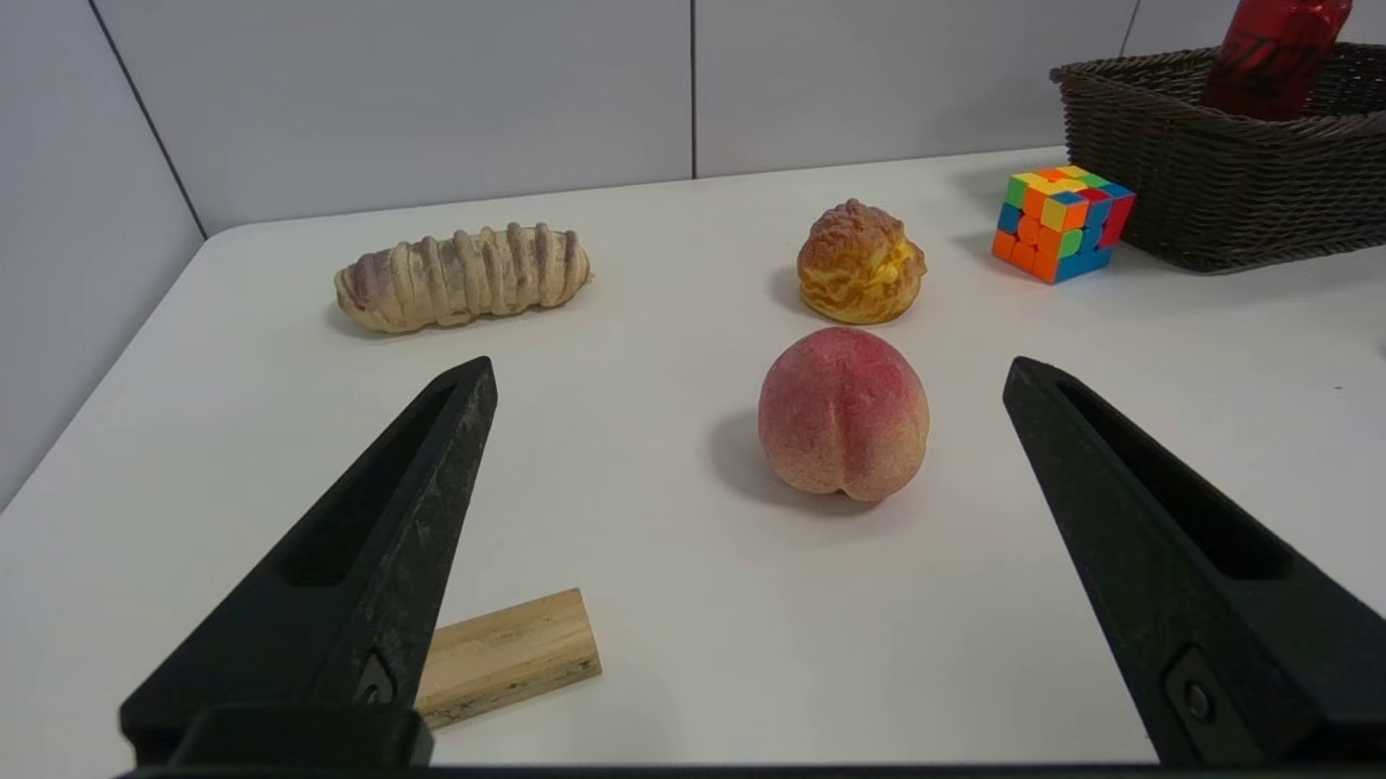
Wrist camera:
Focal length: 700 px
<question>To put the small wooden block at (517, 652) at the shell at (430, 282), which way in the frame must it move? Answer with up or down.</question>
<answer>Up</answer>
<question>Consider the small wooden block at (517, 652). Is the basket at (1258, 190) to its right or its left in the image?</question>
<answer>Right</answer>
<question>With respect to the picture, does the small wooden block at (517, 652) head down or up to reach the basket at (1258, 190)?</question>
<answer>Up</answer>
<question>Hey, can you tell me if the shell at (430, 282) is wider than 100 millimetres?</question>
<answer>No</answer>
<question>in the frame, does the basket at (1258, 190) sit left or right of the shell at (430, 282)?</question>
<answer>Right</answer>
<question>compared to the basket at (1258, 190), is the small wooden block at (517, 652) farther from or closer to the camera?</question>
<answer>Closer</answer>
